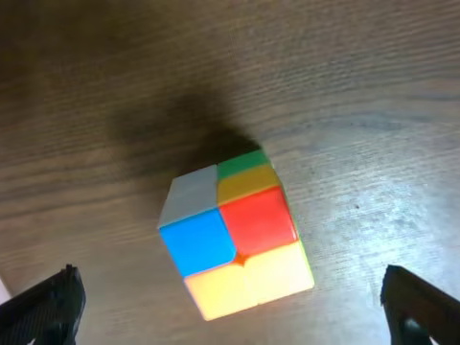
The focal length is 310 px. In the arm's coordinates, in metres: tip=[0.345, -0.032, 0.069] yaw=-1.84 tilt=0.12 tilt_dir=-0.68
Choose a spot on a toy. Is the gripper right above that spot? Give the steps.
Toy: at (229, 234)
Where the gripper would land: (221, 238)
Gap right in the image ≈ 0.004 m
Gap up in the image ≈ 0.002 m
Image right, in the arm's axes = (cos(yaw), sin(yaw)) = (cos(-1.84), sin(-1.84)) = (-0.266, -0.964)
Image up, in the arm's axes = (-sin(yaw), cos(yaw)) = (0.964, -0.266)
Move = gap right × image right + gap up × image up = 0.004 × (-0.266, -0.964) + 0.002 × (0.964, -0.266) = (0.001, -0.004) m
New position = tip + move = (0.345, -0.032) + (0.001, -0.004) = (0.346, -0.036) m
Distance to move = √(0.001² + (-0.004)²) = 0.004 m
Lined up (within 0.02 m)? 0.004 < 0.02, so yes
